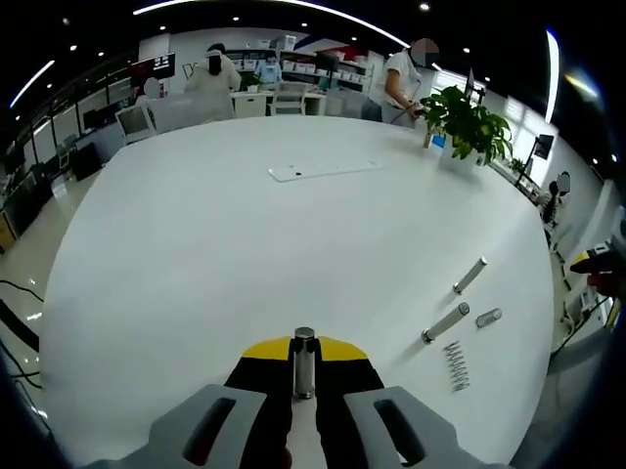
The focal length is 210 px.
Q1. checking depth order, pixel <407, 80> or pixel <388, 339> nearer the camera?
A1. Pixel <388, 339> is the nearer one.

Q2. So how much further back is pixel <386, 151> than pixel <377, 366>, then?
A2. Pixel <386, 151> is farther by 43.2 cm.

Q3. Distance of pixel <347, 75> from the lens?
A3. Depth: 410.6 cm.

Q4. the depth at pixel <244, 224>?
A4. Looks like 25.2 cm.

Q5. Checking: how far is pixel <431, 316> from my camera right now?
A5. Roughly 18.4 cm from the viewpoint.

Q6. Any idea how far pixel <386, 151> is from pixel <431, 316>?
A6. They're about 55.0 cm apart.

